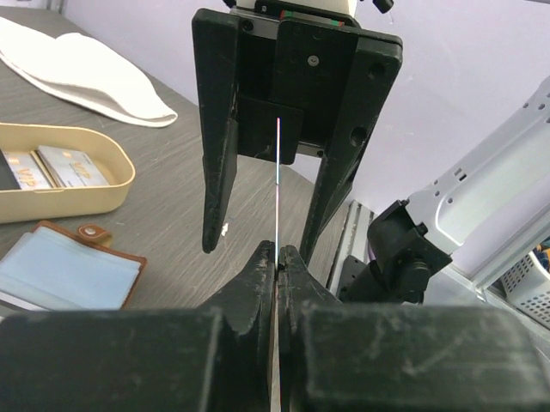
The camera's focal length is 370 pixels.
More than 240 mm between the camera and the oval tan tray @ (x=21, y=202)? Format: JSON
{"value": true}
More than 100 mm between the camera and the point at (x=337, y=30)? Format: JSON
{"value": true}
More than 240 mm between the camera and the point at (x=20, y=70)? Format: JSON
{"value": true}
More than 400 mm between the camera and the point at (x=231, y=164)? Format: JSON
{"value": false}
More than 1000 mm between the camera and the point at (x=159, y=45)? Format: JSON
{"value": false}
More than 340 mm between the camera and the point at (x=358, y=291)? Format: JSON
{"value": true}
